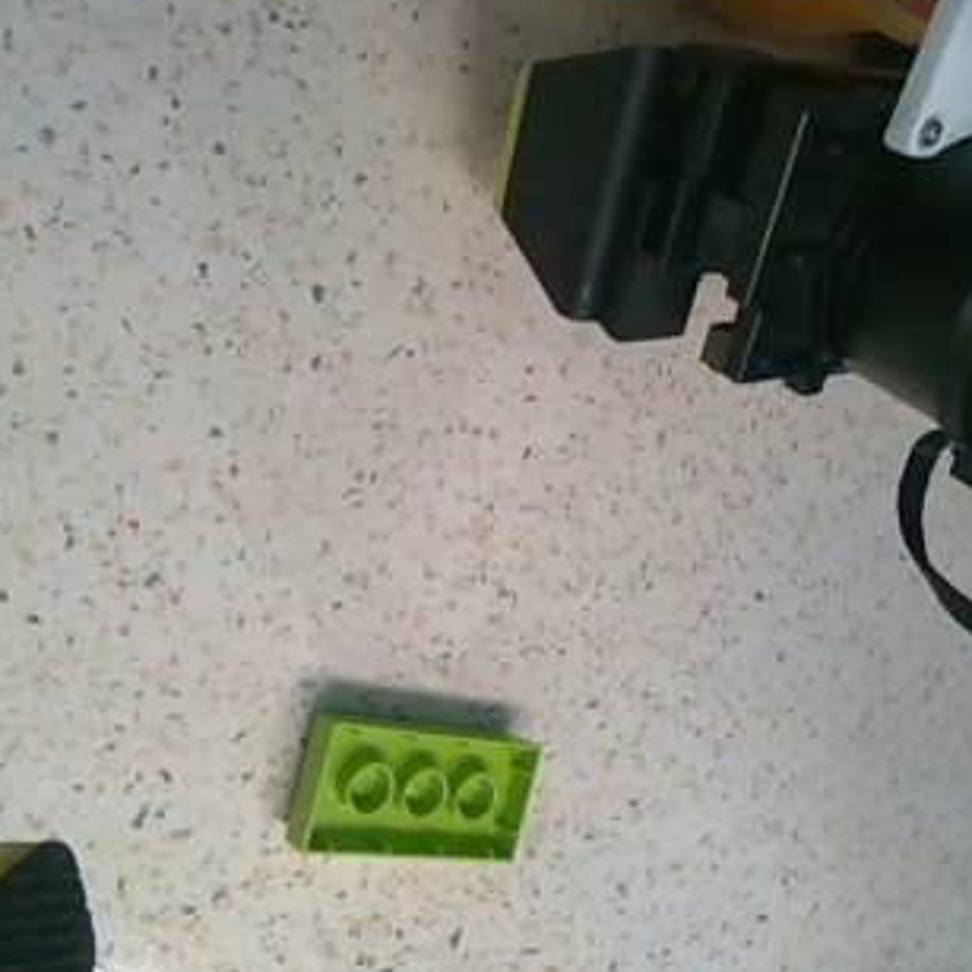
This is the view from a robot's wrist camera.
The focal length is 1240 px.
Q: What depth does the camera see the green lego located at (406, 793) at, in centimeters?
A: Around 30.0 centimeters.
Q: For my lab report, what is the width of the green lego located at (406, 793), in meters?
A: Around 0.032 meters.
